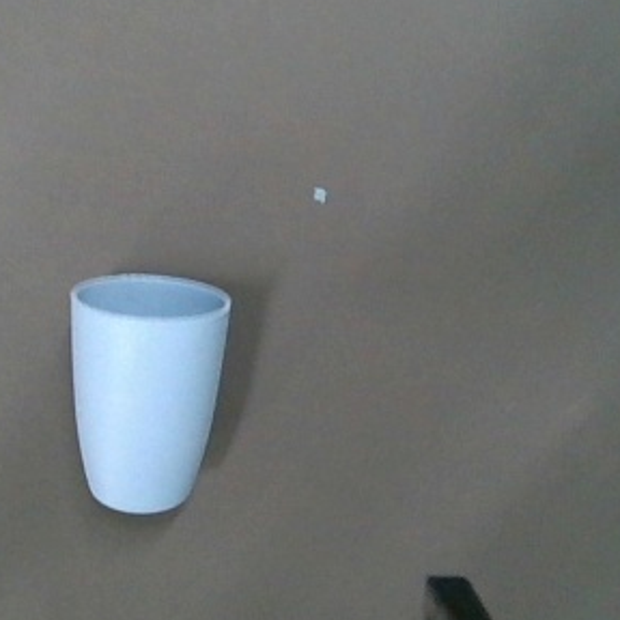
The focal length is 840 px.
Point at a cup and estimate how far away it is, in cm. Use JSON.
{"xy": [145, 390], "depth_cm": 40.2}
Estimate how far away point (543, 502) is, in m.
0.493
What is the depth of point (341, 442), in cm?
47.4
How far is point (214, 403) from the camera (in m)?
0.463
